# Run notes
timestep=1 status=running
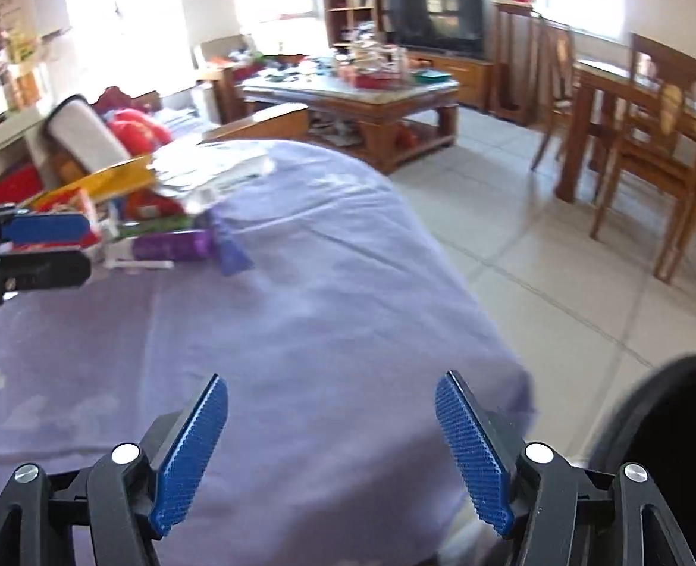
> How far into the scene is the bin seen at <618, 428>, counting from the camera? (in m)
0.17 meters
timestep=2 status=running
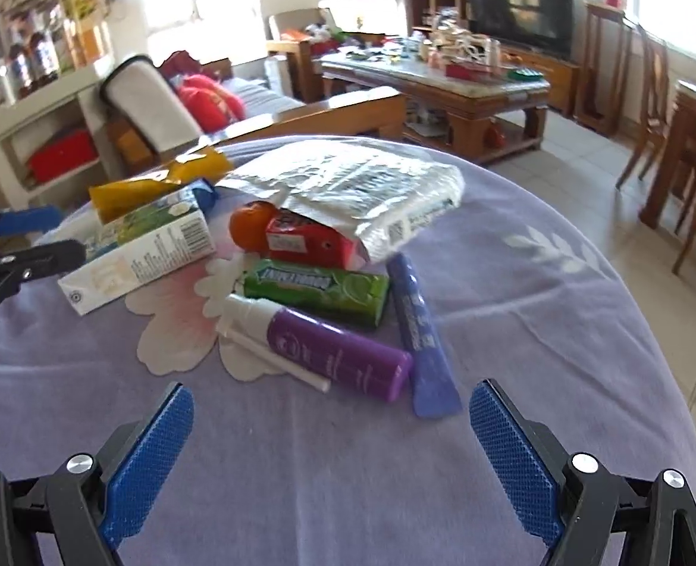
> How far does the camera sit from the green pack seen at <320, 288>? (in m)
0.20 meters
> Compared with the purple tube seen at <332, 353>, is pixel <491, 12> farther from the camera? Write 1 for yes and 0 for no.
1
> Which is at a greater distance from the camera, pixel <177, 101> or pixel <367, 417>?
Pixel <177, 101>
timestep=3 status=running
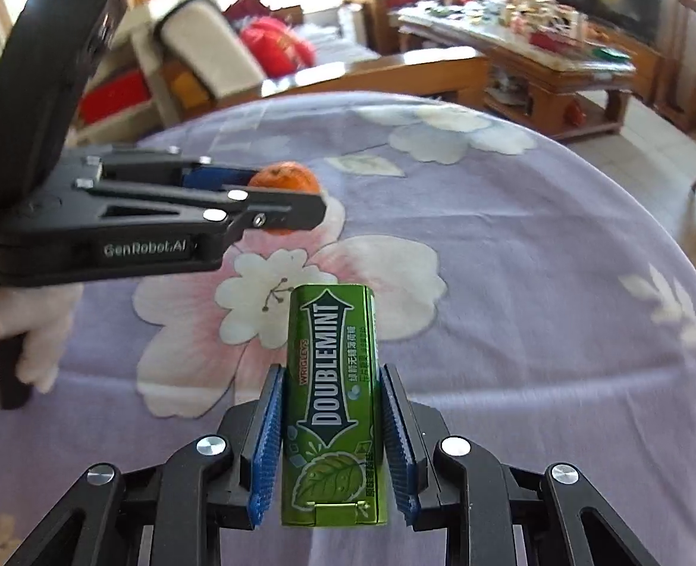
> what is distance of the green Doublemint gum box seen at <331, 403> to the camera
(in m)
0.11 meters
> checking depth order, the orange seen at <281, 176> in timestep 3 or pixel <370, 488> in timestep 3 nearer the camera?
Pixel <370, 488> in timestep 3
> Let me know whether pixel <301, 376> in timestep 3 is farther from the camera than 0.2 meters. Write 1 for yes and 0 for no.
0
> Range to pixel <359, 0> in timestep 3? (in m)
2.47 meters
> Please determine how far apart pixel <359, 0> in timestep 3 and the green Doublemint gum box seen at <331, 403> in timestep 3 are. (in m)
3.39 meters
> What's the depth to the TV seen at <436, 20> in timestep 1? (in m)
2.95 meters
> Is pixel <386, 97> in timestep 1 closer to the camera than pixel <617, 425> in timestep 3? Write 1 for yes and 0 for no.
0
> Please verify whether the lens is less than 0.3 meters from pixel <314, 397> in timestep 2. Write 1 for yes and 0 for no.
1
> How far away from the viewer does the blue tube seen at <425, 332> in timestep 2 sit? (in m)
0.19 meters
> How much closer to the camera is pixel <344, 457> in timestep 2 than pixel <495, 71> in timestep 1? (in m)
2.57 meters
